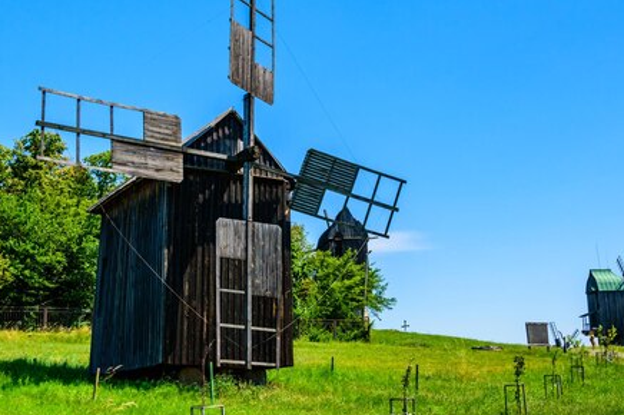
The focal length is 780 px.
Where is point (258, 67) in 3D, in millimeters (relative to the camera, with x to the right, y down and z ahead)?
(-1661, -4315, 24146)

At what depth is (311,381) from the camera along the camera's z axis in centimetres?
2556

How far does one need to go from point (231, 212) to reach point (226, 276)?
2.39 m

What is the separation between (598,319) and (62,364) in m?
46.1

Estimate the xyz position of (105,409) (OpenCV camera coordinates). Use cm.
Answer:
(-495, 484, 1869)

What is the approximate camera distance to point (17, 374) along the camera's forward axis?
2163 centimetres

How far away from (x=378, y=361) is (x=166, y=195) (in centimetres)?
1433

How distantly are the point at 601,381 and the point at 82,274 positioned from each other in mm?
34028

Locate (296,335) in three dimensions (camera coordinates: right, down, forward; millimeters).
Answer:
(-929, 7897, 48221)

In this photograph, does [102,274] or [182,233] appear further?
[102,274]

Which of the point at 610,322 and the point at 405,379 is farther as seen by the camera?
the point at 610,322

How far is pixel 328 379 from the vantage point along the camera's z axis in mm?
26216

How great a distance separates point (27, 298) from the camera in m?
48.7

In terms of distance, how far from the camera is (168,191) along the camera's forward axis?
23.4 m

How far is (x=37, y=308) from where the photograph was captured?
42.9 m

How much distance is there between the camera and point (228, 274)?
2256cm

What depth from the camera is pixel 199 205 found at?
23.6 meters

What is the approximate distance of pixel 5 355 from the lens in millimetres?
28327

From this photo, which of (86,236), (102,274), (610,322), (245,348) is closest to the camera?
(245,348)

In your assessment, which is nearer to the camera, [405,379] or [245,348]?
[405,379]

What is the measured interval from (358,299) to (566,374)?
2773cm

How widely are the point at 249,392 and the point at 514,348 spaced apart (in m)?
28.2

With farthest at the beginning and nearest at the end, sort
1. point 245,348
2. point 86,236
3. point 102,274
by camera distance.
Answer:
point 86,236, point 102,274, point 245,348
